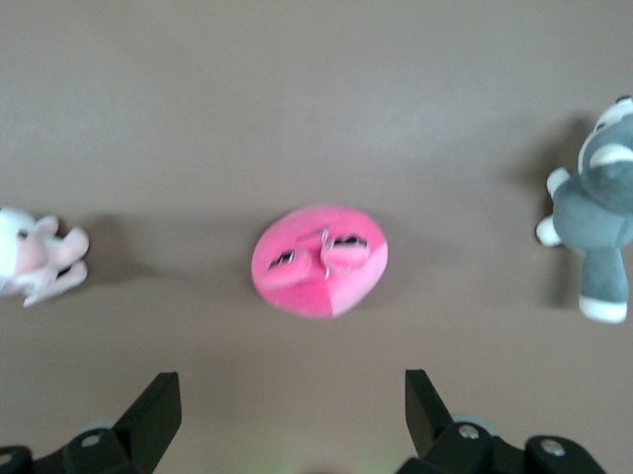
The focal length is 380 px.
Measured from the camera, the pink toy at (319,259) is 443 millimeters away.
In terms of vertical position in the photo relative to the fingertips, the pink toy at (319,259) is further up.
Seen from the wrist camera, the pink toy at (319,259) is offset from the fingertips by 15 millimeters right.
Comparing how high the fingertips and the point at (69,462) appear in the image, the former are higher.
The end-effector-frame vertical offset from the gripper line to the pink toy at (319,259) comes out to 3 millimeters up.
